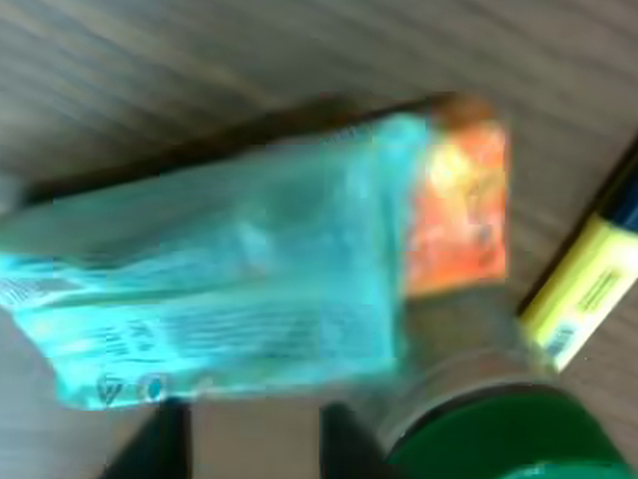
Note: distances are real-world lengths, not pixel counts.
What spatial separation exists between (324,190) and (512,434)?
82mm

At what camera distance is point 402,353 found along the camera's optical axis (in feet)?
0.56

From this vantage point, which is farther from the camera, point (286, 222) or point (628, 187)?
point (628, 187)

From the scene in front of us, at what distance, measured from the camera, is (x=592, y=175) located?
19.5 centimetres

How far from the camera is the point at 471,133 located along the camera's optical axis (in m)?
0.15

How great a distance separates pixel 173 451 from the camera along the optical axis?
0.07m

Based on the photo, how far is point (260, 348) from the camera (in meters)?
0.16

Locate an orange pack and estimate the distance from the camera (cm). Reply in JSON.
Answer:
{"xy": [461, 207], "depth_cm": 15.5}

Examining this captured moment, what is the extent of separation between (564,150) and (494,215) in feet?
0.16

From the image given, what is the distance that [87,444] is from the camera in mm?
214

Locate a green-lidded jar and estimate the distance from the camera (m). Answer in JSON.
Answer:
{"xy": [515, 473], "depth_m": 0.142}

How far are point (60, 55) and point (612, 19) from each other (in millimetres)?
159

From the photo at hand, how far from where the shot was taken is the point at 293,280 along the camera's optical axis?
0.15 m

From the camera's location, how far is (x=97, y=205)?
14.5cm

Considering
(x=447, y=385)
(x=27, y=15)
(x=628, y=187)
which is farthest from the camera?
(x=628, y=187)

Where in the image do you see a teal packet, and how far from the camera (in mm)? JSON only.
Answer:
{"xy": [218, 290], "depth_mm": 147}

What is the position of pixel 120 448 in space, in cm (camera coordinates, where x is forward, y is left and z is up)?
(21.9, 8.3, -8.7)

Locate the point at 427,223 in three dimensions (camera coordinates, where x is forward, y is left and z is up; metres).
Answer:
(0.154, -0.030, 0.004)

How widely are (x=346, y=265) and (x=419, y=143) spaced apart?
3.7cm

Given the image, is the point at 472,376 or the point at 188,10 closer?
the point at 188,10
